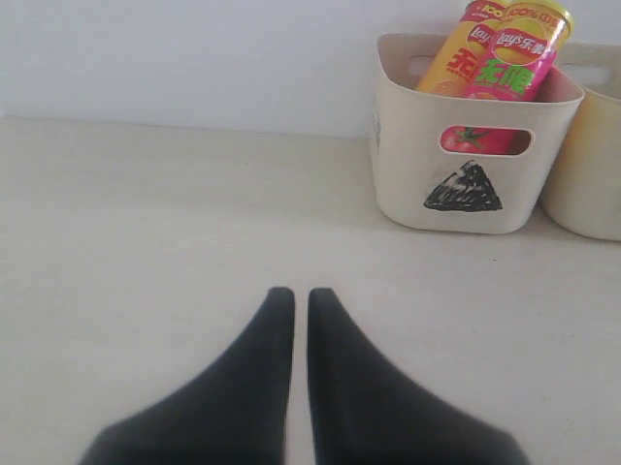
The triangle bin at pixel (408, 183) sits 0.452 metres from the camera.
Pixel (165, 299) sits 0.379 metres from the camera.
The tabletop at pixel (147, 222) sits 0.469 metres from the camera.
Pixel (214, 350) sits 0.339 metres from the camera.
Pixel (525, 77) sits 0.456 metres from the camera.
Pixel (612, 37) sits 0.586 metres from the camera.
